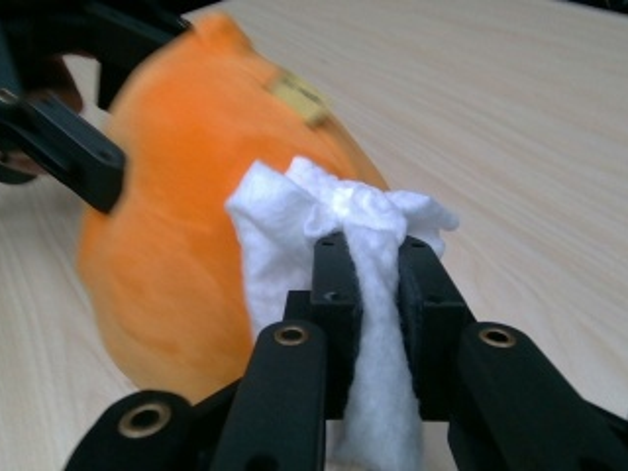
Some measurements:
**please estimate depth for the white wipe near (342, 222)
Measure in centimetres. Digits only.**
10.3

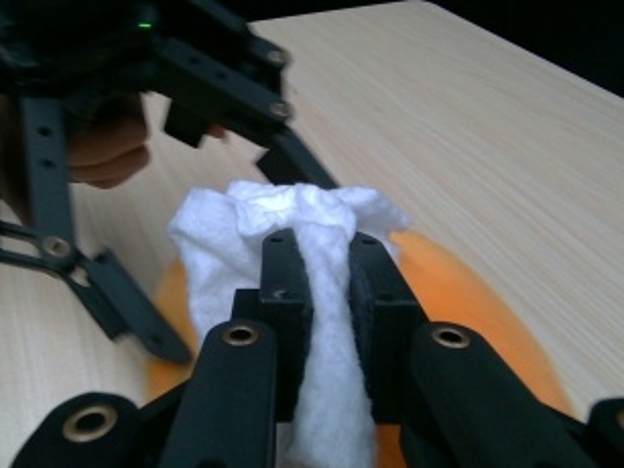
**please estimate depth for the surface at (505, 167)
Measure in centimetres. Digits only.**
36.9

